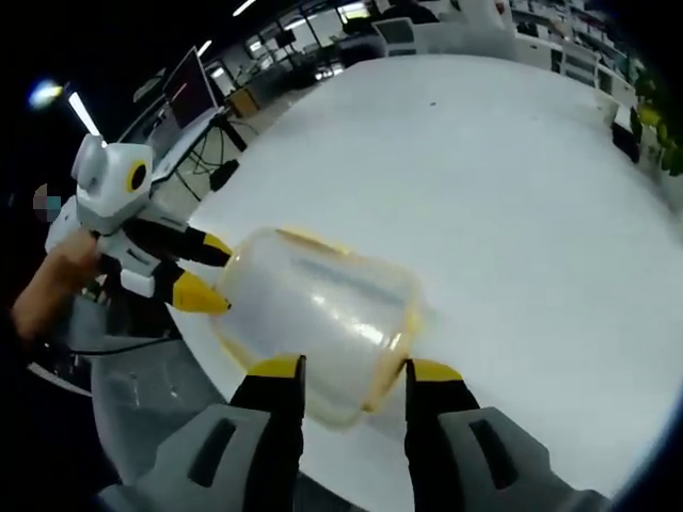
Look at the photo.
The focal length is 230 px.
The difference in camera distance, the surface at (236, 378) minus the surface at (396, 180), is -5.9 cm.
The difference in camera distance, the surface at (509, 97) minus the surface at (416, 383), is 22.1 cm.
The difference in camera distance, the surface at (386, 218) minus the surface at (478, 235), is 5.0 cm.
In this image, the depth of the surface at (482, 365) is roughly 14.5 cm.
